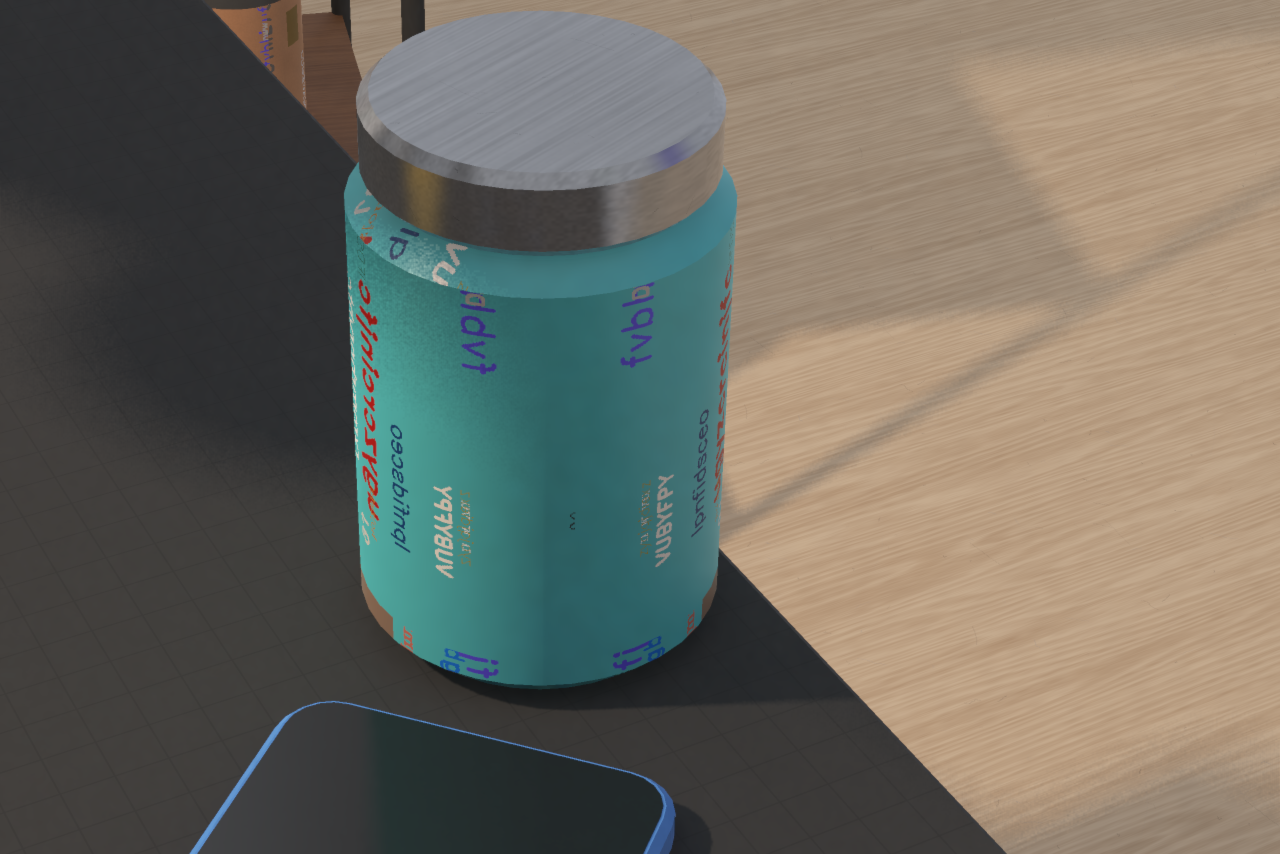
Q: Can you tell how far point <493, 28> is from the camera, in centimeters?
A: Around 44.8 cm
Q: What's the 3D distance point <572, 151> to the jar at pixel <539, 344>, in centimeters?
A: Around 3.1 cm
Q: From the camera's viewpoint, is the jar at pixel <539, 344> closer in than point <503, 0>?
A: Yes
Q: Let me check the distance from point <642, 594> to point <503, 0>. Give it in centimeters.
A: Around 174.2 cm
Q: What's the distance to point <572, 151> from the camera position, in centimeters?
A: Around 41.3 cm
